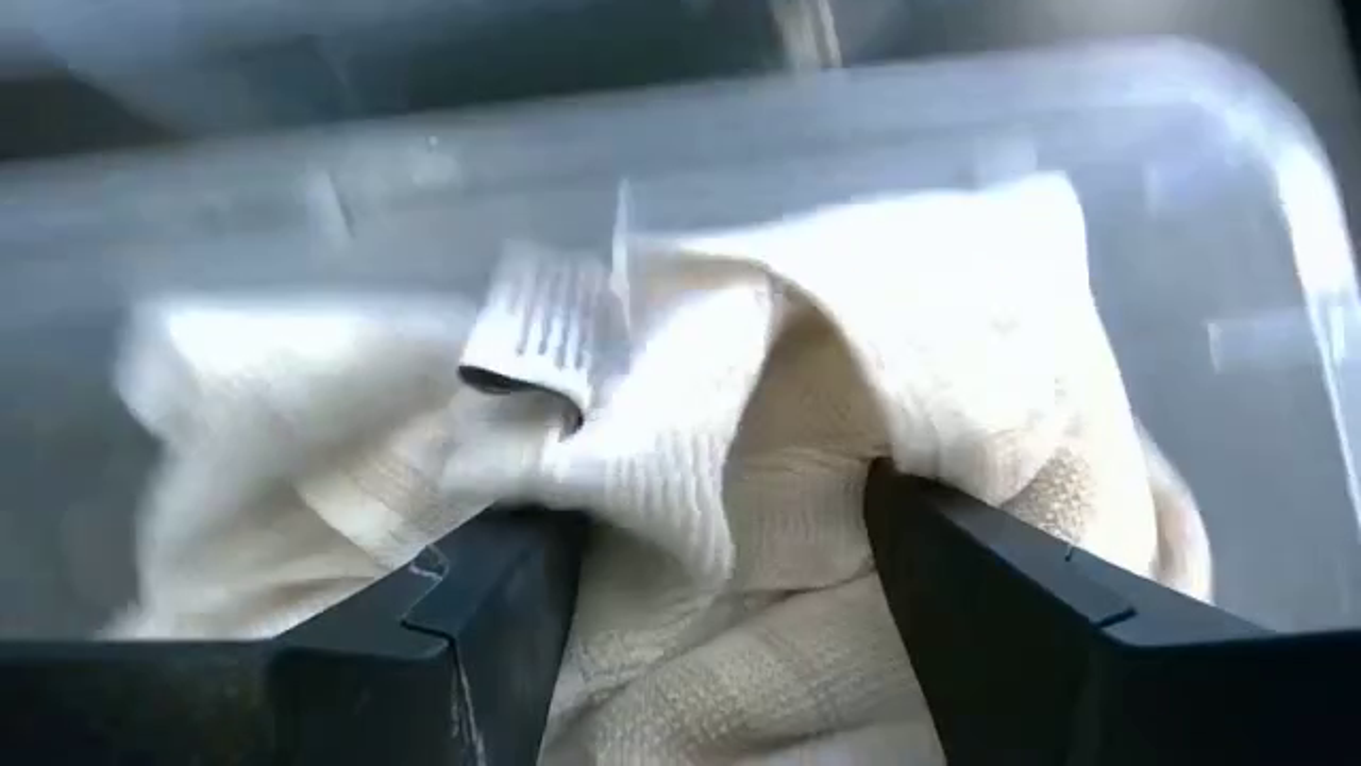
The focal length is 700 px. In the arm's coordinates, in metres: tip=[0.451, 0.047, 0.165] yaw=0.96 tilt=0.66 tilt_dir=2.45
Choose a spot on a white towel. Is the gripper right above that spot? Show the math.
White towel: pixel (862, 330)
Going straight down, the gripper lands at: (746, 500)
Offset right in the image ≈ 0.014 m
Offset up in the image ≈ 0.022 m
Image right, in the arm's axes = (cos(yaw), sin(yaw)) = (cos(0.96), sin(0.96)) = (0.574, 0.819)
Image up, in the arm's axes = (-sin(yaw), cos(yaw)) = (-0.819, 0.574)
Move = offset right · image right + offset up · image up = 0.014 · (0.574, 0.819) + 0.022 · (-0.819, 0.574) = (-0.010, 0.024) m
Target = tip + move = (0.451, 0.047) + (-0.010, 0.024) = (0.441, 0.071) m
Distance to move = √((-0.010)² + 0.024²) = 0.026 m
Lined up (within 0.02 m)? 0.026 ≥ 0.02, so no
